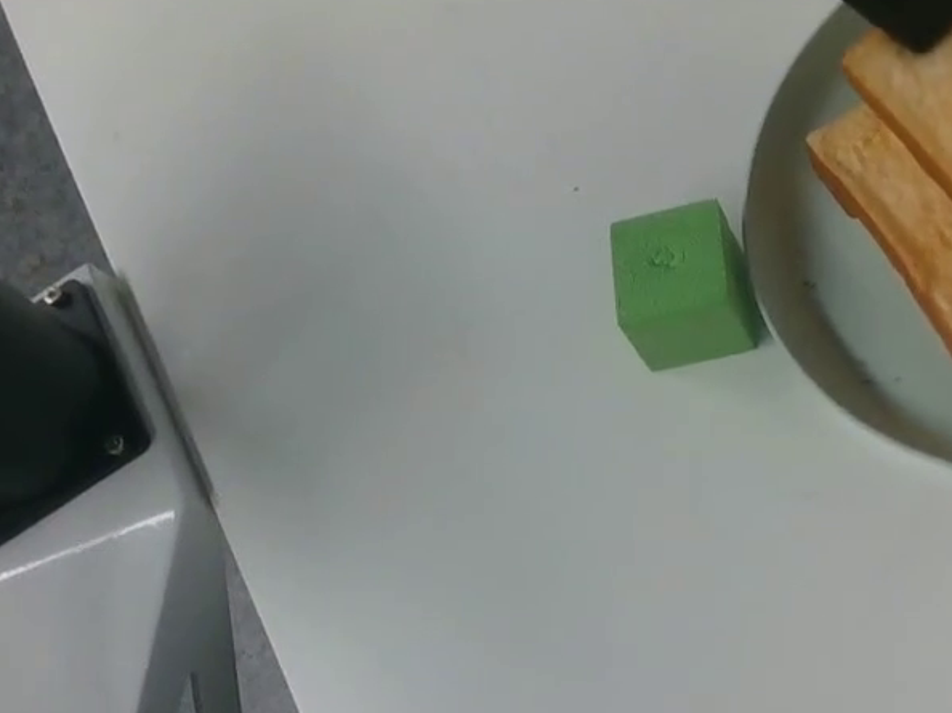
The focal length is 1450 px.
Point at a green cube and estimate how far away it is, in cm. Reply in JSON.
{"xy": [683, 287], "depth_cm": 42.2}
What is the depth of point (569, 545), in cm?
45.0
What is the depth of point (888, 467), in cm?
42.0
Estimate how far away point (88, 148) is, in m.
0.580
